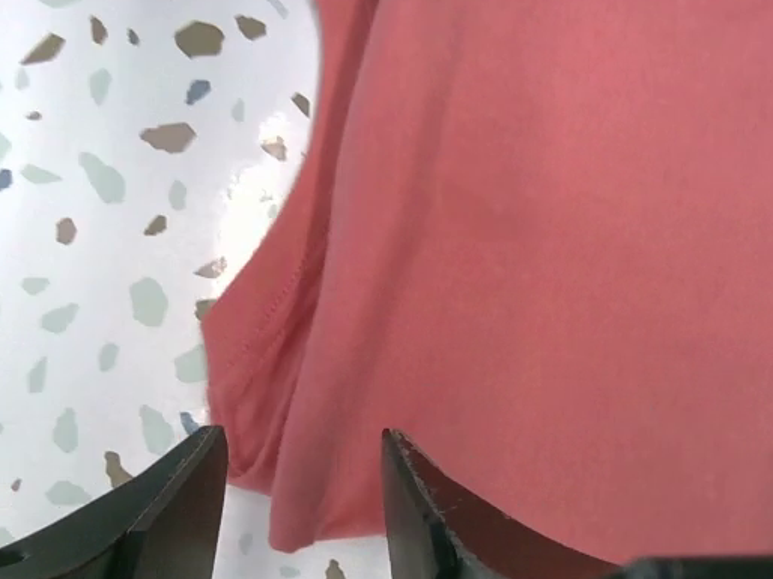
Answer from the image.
**How far should the hand move laterally to line up with the salmon t-shirt seen at (530, 262) in cm?**
Around 8.0 cm to the right.

**How far in the gripper's pointing direction does the salmon t-shirt seen at (530, 262) lie beyond the fingertips in cm?**
It's 8.4 cm.

